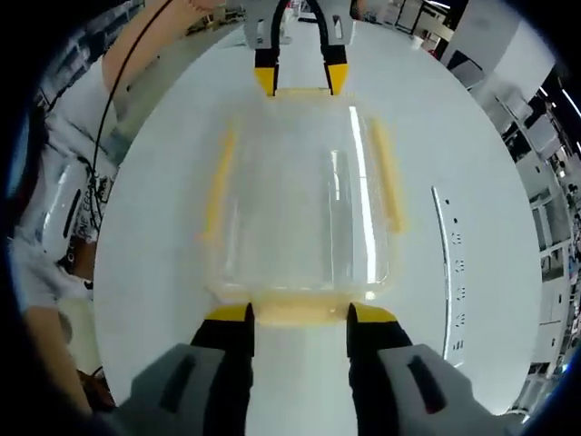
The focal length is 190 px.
Question: Tell me: point [371, 208] or point [265, 292], which is nearer the camera? Tell me briefly.
Answer: Closer: point [265, 292]

Question: Would you say point [413, 281] or point [359, 132] is farther from the camera? Answer in a sentence.
Answer: Point [359, 132] is farther.

Question: For this image, determine the depth of point [384, 253]. Tell me briefly.
Answer: 21.5 centimeters.

Question: Point [356, 219] — depth? Tell me briefly.
Answer: Roughly 22.6 centimeters.

Question: the depth at point [201, 163]? Tell me briefly.
Answer: Close to 24.2 centimeters.

